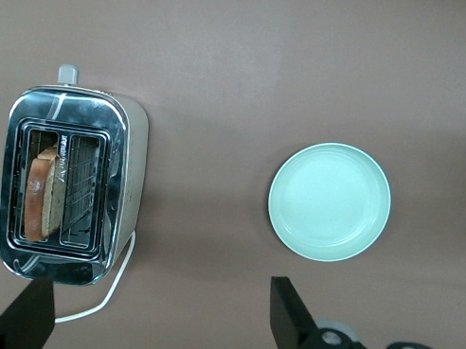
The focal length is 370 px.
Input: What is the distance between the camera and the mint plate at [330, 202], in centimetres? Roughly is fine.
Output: 62 centimetres
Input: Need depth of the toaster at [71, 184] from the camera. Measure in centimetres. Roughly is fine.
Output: 47 centimetres
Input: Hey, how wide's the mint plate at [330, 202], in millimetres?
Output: 200 millimetres
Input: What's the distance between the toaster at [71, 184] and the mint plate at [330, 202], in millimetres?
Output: 417 millimetres
